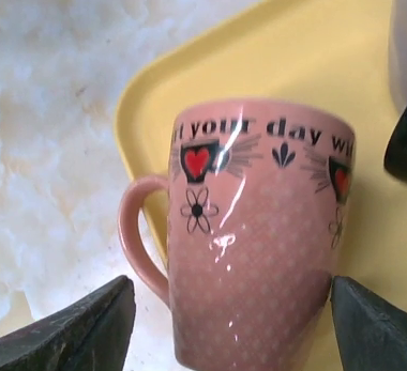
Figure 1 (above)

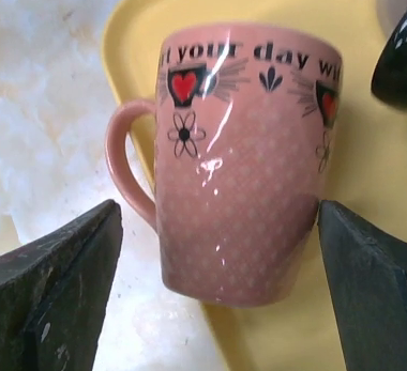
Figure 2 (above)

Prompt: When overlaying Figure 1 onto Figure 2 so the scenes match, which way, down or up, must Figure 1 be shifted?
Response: Up.

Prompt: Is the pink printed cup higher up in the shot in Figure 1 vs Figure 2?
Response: No.

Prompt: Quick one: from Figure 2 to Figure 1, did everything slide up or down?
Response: Down.

